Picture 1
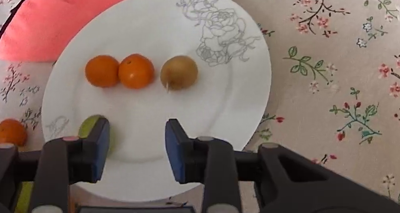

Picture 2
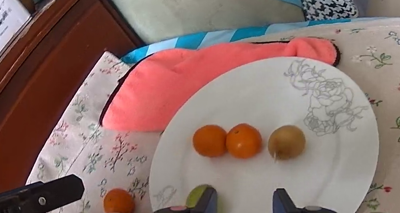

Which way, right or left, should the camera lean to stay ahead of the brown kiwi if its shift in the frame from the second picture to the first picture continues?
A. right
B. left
B. left
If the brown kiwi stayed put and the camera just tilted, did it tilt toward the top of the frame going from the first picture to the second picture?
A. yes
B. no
A. yes
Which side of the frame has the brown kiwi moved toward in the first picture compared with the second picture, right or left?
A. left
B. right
A. left
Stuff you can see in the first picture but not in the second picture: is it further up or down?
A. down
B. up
A. down
